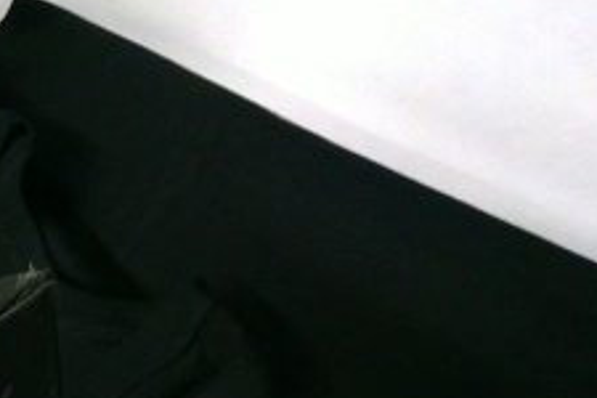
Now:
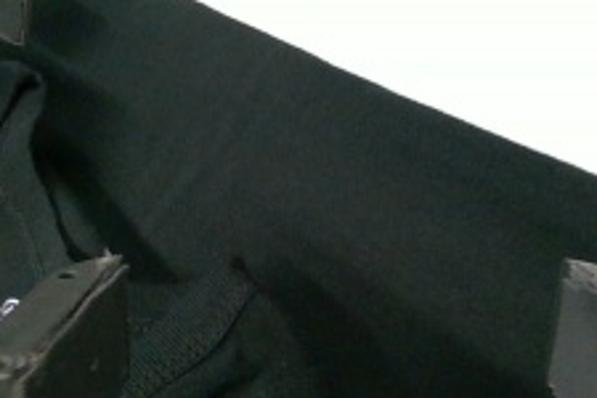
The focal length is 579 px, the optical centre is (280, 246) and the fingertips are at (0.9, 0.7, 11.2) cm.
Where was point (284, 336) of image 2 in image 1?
[238, 340]
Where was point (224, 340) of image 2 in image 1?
[190, 345]
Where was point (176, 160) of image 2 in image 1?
[149, 196]
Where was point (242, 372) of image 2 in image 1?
[205, 370]
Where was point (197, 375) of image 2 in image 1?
[169, 373]
